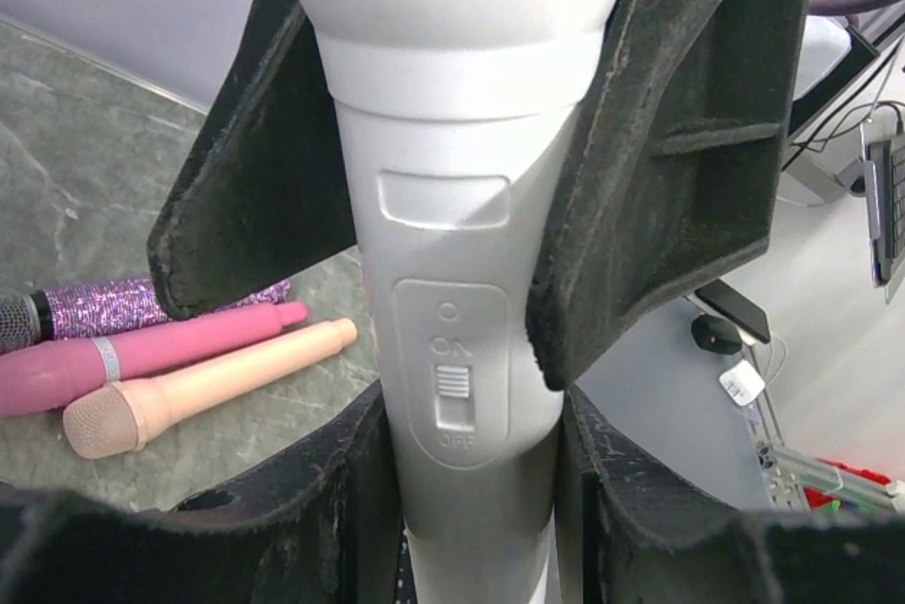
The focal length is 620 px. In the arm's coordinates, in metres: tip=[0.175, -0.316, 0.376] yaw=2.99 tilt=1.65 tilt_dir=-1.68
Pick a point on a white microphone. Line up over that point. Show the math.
White microphone: pixel (456, 250)
Going straight down, the gripper lands at: (483, 385)
Error right in the image ≈ -0.032 m
Error up in the image ≈ -0.027 m, after correcting for the viewing angle (in raw pixels, the point is above the landing spot)
Image right, in the arm's axes = (cos(yaw), sin(yaw)) = (cos(2.99), sin(2.99)) = (-0.989, 0.151)
Image up, in the arm's axes = (-sin(yaw), cos(yaw)) = (-0.151, -0.989)
Move = error right × image right + error up × image up = -0.032 × (-0.989, 0.151) + (-0.027) × (-0.151, -0.989) = (0.036, 0.022) m
Goal = tip + move = (0.175, -0.316) + (0.036, 0.022) = (0.211, -0.294) m
Distance to move = √(0.036² + 0.022²) = 0.042 m
Lined up already (within 0.02 m)? 0.042 ≥ 0.02, so no
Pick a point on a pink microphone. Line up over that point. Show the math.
Pink microphone: pixel (131, 360)
Going straight down, the gripper lands at: (483, 385)
Error right in the image ≈ -0.121 m
Error up in the image ≈ 0.188 m
Image right, in the arm's axes = (cos(yaw), sin(yaw)) = (cos(2.99), sin(2.99)) = (-0.989, 0.151)
Image up, in the arm's axes = (-sin(yaw), cos(yaw)) = (-0.151, -0.989)
Move = error right × image right + error up × image up = -0.121 × (-0.989, 0.151) + 0.188 × (-0.151, -0.989) = (0.091, -0.204) m
Goal = tip + move = (0.175, -0.316) + (0.091, -0.204) = (0.266, -0.520) m
Distance to move = √(0.091² + (-0.204)²) = 0.223 m
Lined up already (within 0.02 m)? 0.223 ≥ 0.02, so no
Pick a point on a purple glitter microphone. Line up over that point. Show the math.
Purple glitter microphone: pixel (117, 309)
Going straight down, the gripper lands at: (483, 385)
Error right in the image ≈ -0.144 m
Error up in the image ≈ 0.221 m
Image right, in the arm's axes = (cos(yaw), sin(yaw)) = (cos(2.99), sin(2.99)) = (-0.989, 0.151)
Image up, in the arm's axes = (-sin(yaw), cos(yaw)) = (-0.151, -0.989)
Move = error right × image right + error up × image up = -0.144 × (-0.989, 0.151) + 0.221 × (-0.151, -0.989) = (0.109, -0.240) m
Goal = tip + move = (0.175, -0.316) + (0.109, -0.240) = (0.284, -0.556) m
Distance to move = √(0.109² + (-0.240)²) = 0.264 m
Lined up already (within 0.02 m)? 0.264 ≥ 0.02, so no
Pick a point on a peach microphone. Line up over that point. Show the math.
Peach microphone: pixel (210, 390)
Going straight down, the gripper lands at: (483, 385)
Error right in the image ≈ -0.065 m
Error up in the image ≈ 0.186 m
Image right, in the arm's axes = (cos(yaw), sin(yaw)) = (cos(2.99), sin(2.99)) = (-0.989, 0.151)
Image up, in the arm's axes = (-sin(yaw), cos(yaw)) = (-0.151, -0.989)
Move = error right × image right + error up × image up = -0.065 × (-0.989, 0.151) + 0.186 × (-0.151, -0.989) = (0.036, -0.194) m
Goal = tip + move = (0.175, -0.316) + (0.036, -0.194) = (0.211, -0.510) m
Distance to move = √(0.036² + (-0.194)²) = 0.197 m
Lined up already (within 0.02 m)? 0.197 ≥ 0.02, so no
